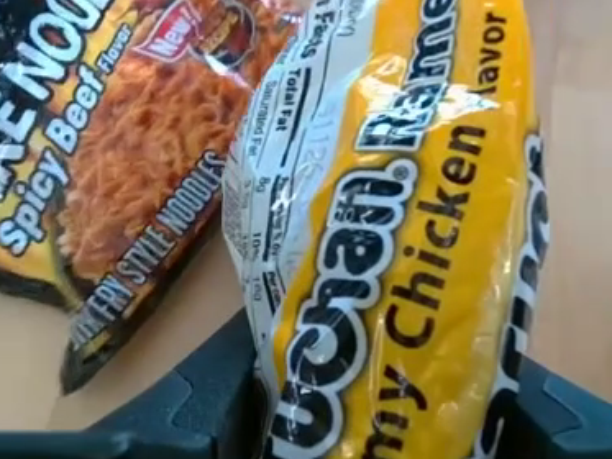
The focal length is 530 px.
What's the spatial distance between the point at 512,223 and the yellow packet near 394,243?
0.014 meters
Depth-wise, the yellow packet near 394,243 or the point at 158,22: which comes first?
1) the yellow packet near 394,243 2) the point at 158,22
1) the yellow packet near 394,243
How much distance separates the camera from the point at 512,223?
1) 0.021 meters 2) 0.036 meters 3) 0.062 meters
3) 0.062 meters
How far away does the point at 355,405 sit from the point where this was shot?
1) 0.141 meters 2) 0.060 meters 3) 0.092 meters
2) 0.060 meters
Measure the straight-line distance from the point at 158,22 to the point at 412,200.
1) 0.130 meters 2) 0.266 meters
1) 0.130 meters
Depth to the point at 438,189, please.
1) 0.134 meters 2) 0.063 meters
2) 0.063 meters
